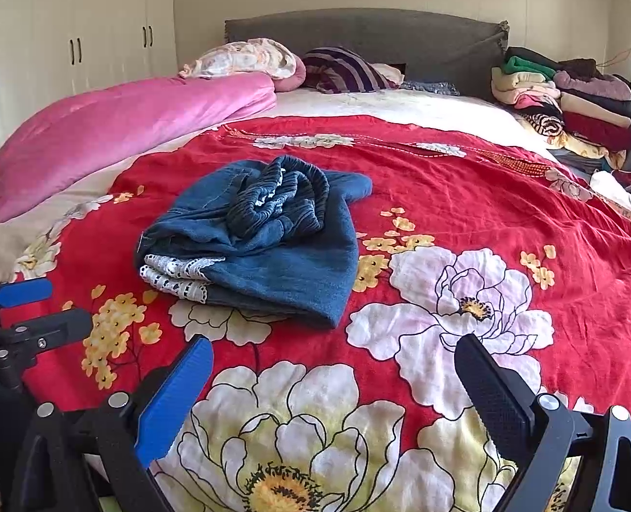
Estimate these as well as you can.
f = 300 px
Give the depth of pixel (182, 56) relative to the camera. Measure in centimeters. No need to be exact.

226 centimeters

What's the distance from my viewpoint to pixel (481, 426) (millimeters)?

130 millimeters

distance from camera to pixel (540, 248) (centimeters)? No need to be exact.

24 centimeters

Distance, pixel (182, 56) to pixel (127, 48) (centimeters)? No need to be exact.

65 centimeters

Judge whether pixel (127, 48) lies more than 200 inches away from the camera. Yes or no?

no

